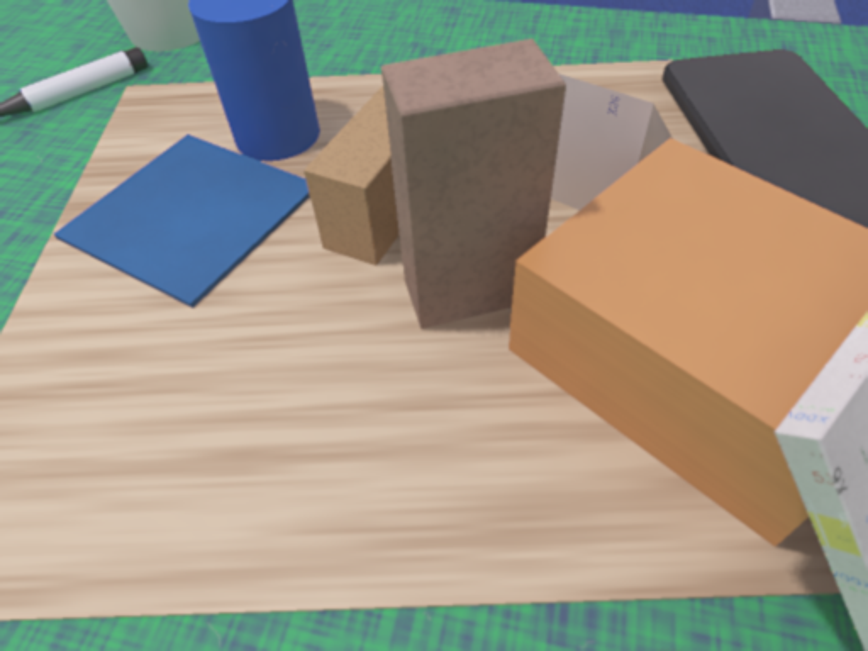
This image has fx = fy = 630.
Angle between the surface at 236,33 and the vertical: 0°
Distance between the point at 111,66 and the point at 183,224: 5.5 inches
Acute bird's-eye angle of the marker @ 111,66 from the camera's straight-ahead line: 54°
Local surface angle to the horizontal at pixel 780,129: 0°
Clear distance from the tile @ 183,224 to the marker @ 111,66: 3.0 inches
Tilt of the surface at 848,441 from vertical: 40°
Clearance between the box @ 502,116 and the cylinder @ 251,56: 3.9 inches
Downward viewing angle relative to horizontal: 52°
